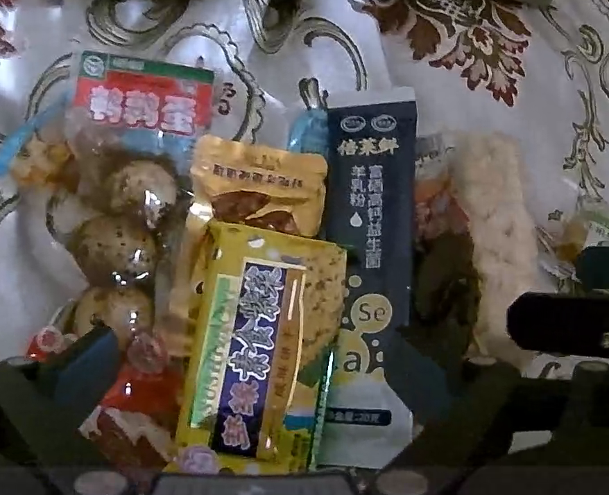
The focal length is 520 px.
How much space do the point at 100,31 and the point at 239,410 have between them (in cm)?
21.4

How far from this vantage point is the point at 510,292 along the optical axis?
0.692ft

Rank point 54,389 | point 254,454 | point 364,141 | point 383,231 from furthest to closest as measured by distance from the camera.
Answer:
1. point 364,141
2. point 383,231
3. point 254,454
4. point 54,389

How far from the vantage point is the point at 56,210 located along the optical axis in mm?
202

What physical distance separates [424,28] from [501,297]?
0.180 meters

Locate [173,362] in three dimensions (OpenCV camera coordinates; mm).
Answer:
(-49, 44, 188)

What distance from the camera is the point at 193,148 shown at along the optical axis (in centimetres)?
22.1

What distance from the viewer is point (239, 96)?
0.800 ft

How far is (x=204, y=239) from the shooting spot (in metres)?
0.206

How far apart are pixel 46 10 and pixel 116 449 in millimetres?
236

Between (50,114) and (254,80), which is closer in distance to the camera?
(50,114)

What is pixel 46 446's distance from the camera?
0.215ft

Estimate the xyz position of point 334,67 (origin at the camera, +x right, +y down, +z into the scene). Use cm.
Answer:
(1.7, -9.5, 26.3)

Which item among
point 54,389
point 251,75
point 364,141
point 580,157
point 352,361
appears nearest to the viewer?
point 54,389

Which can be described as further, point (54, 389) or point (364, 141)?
point (364, 141)

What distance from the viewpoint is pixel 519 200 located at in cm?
24.0

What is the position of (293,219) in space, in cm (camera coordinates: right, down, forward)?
(-0.5, -1.2, 22.3)

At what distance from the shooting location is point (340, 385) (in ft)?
0.615

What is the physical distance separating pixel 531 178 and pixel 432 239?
0.391 ft

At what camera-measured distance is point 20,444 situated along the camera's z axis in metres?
0.067

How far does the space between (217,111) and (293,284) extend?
0.100 m

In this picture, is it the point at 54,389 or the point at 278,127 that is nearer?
the point at 54,389

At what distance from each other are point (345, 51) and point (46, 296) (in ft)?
0.647
